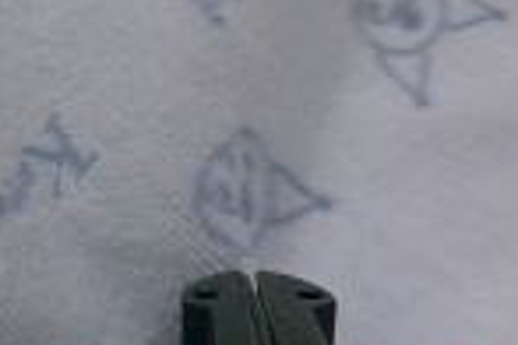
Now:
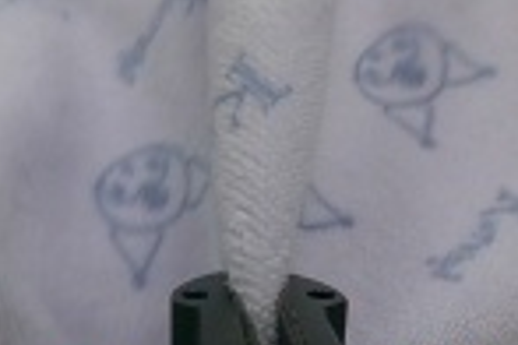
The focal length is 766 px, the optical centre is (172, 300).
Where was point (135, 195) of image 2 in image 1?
out of view
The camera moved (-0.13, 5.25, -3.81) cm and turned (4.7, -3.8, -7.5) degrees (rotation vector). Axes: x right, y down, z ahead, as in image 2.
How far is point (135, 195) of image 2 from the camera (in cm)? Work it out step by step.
Same point in image 1: out of view, so can't triangulate
Depth ≈ 13.1 cm
